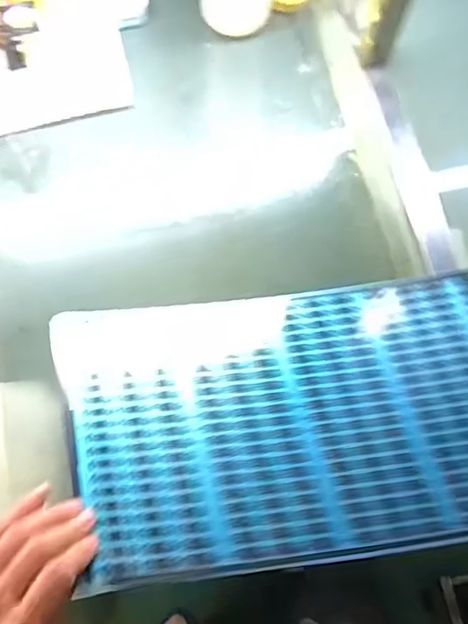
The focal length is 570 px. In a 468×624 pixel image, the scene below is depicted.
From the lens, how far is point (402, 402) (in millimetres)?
512

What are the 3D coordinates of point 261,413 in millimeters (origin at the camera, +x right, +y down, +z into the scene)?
(22, 89, 477)

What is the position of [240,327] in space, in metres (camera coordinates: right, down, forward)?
(0.004, 0.019, 0.540)

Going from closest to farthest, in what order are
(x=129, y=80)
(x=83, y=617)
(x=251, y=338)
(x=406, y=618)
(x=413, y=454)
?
(x=413, y=454)
(x=251, y=338)
(x=129, y=80)
(x=406, y=618)
(x=83, y=617)

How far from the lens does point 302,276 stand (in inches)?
24.61

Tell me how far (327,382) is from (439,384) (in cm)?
10.4

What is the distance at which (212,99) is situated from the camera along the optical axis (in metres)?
0.696

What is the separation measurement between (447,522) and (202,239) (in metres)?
0.367

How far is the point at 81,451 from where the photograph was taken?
0.420 meters

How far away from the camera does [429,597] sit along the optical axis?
1.069m

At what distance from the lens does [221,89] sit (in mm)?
701

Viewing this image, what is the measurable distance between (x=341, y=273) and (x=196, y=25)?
34.3cm

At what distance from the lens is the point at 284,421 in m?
0.478

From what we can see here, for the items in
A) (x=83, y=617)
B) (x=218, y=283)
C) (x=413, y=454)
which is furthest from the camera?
(x=83, y=617)

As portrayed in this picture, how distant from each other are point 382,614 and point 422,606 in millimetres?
80

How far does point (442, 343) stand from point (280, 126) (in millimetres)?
300

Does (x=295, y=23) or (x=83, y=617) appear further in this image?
(x=83, y=617)

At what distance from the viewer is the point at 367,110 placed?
0.683m

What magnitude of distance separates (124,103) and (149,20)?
0.107 m

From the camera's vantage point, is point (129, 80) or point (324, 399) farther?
point (129, 80)

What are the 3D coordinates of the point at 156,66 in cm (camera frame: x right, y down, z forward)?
(-9.3, -27.5, 70.7)

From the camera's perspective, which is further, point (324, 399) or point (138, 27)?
point (138, 27)

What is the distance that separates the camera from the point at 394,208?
636 millimetres
